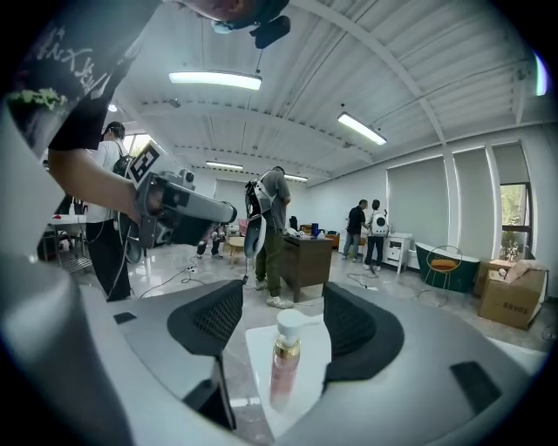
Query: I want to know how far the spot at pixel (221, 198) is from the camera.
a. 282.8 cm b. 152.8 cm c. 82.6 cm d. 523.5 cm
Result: d
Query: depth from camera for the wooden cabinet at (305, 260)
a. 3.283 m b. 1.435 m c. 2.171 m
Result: b
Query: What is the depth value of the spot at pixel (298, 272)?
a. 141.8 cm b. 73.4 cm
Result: a
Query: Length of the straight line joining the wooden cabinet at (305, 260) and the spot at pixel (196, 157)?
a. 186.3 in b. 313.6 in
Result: a
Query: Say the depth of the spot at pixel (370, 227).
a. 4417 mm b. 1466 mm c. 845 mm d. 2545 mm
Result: d
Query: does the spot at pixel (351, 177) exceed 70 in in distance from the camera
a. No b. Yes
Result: b
